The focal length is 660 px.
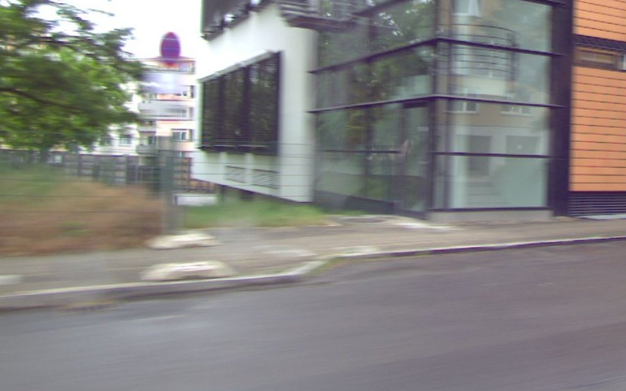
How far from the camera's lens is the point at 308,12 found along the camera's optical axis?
60.8ft

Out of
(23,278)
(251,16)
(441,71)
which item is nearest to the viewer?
(23,278)

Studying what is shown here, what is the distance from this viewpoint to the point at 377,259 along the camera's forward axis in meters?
9.39

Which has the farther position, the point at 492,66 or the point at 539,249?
the point at 492,66

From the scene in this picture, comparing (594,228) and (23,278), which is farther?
(594,228)

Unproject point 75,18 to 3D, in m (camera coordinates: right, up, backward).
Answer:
(-6.80, 4.98, -20.51)

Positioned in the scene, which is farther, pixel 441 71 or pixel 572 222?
pixel 441 71

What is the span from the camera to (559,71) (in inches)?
540

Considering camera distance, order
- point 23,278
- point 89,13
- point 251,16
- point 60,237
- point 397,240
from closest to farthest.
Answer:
point 23,278 → point 60,237 → point 397,240 → point 89,13 → point 251,16

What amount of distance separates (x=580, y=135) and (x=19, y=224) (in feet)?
35.0

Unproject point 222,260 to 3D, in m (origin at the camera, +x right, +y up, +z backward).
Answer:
(-1.15, -0.81, -9.10)

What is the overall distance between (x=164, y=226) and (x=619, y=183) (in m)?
10.0

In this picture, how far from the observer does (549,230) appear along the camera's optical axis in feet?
38.0

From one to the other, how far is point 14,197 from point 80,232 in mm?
1862

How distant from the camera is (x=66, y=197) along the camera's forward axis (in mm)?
11513

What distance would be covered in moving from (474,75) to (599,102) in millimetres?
3252

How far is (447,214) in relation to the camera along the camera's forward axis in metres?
12.7

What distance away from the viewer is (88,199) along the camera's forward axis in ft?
38.3

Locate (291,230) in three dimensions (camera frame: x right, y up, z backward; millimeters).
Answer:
(-331, -559, -11526)

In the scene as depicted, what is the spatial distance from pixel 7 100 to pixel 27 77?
11.3ft

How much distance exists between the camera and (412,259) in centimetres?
947

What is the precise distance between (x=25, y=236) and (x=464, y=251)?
6.02 m

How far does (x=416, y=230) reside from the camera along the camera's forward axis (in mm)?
11730
